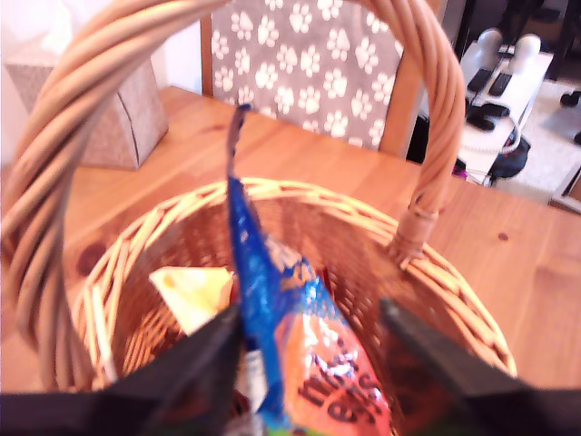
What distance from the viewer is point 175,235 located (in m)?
0.24

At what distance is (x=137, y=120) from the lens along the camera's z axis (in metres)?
0.45

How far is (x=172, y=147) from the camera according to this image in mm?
506

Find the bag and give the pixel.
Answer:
[291,346]

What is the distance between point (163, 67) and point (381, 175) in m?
0.38

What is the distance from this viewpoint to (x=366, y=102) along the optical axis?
47.7 cm

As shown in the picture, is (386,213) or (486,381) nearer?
(486,381)

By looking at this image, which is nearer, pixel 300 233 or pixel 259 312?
pixel 259 312

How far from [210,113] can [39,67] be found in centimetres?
21.3

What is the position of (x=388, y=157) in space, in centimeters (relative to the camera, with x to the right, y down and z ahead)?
(10.9, -7.7, 48.5)

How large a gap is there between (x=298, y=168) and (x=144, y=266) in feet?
0.91

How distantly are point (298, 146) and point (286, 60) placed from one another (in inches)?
4.12

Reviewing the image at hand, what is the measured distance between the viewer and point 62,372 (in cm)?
13.0

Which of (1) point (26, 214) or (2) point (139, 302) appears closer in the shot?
(1) point (26, 214)

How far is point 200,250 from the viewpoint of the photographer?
0.27 metres

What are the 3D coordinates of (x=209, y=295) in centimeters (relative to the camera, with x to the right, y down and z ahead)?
(-5.1, 4.3, 24.1)

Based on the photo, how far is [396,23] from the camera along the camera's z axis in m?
0.14

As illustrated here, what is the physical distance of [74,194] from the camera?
17.23 inches
